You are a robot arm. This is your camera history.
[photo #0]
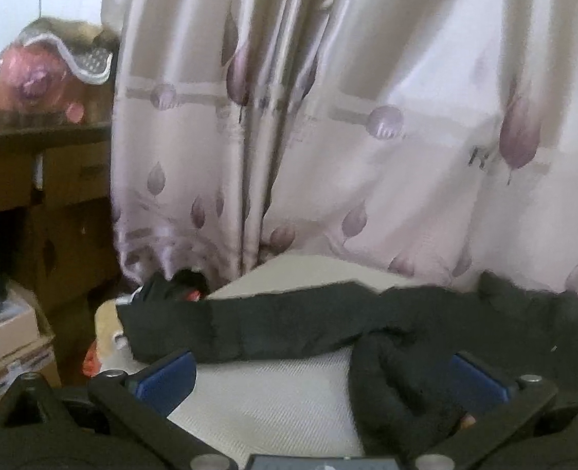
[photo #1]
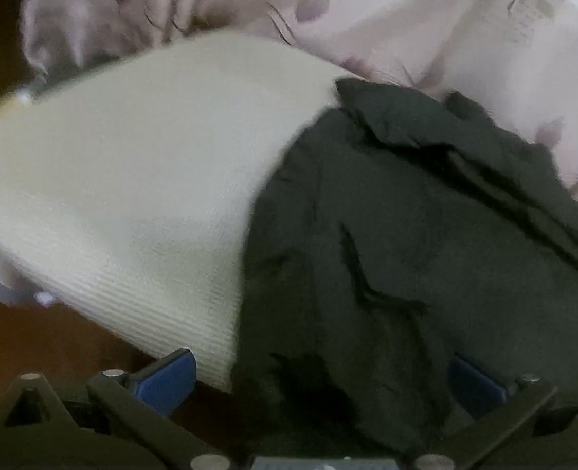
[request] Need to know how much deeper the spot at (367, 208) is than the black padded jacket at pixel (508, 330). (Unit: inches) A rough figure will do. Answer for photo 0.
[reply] 10 inches
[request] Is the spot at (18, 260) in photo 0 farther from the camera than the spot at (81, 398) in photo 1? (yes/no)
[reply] yes
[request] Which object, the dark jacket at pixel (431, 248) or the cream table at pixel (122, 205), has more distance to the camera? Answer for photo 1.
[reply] the dark jacket
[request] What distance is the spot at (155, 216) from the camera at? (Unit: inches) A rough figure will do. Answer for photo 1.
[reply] 9 inches
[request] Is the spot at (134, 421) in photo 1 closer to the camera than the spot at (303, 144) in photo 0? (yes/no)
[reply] yes
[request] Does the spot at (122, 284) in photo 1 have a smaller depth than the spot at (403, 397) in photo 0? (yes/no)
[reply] yes
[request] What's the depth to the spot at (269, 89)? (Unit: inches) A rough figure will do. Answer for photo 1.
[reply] 18 inches
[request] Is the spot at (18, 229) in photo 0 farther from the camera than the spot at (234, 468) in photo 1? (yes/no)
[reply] yes
